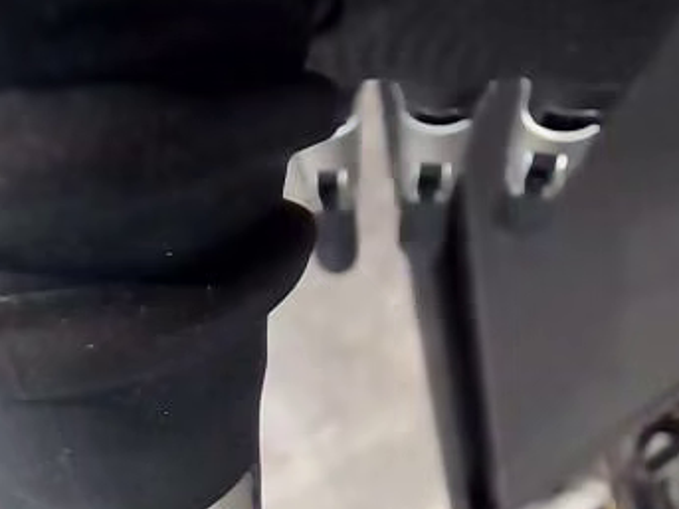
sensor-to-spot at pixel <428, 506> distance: 0.311 meters.
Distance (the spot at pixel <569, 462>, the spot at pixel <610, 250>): 0.144 meters.
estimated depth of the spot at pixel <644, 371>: 0.389 meters.
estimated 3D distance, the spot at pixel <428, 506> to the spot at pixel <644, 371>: 0.187 meters.
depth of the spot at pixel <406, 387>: 0.281 meters.
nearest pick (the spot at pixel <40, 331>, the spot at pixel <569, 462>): The spot at pixel <40, 331>.
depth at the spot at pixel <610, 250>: 0.335 meters.
